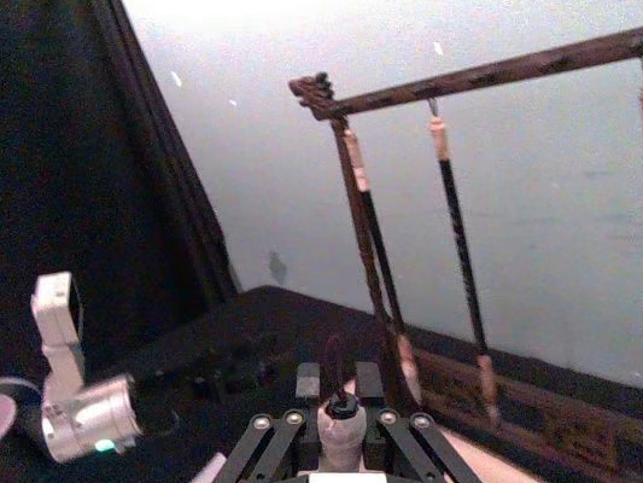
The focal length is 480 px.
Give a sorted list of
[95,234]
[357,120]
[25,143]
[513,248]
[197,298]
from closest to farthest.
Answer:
1. [513,248]
2. [357,120]
3. [25,143]
4. [95,234]
5. [197,298]

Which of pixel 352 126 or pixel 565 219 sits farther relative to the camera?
pixel 352 126

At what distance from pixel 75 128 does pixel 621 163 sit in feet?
2.937

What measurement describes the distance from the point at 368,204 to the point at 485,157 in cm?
17.3

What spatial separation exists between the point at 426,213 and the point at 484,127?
0.457ft

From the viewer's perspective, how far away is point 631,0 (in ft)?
1.114

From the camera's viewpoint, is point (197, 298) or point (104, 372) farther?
point (197, 298)

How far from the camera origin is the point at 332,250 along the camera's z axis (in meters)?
0.772

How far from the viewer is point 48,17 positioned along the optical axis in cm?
86.0

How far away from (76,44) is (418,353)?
2.843 feet

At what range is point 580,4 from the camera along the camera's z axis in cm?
36.3

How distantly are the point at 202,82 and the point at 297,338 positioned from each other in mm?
483

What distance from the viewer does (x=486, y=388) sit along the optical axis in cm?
36.6

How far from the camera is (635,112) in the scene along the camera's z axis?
0.370 m

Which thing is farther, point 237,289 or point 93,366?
point 237,289

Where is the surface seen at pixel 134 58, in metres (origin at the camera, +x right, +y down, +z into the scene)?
(-0.381, -0.373, 0.948)

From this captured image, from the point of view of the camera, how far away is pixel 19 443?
39.8 centimetres

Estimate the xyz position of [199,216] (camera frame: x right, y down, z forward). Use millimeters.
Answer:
(-266, -54, 1035)

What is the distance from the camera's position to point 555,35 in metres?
0.386

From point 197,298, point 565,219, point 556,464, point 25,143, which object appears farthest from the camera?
point 197,298

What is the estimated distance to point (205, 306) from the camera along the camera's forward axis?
1.072 meters

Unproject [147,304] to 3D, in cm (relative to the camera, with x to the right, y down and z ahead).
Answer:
(-36.6, 13.3, 99.9)

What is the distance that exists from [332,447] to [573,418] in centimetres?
27.1
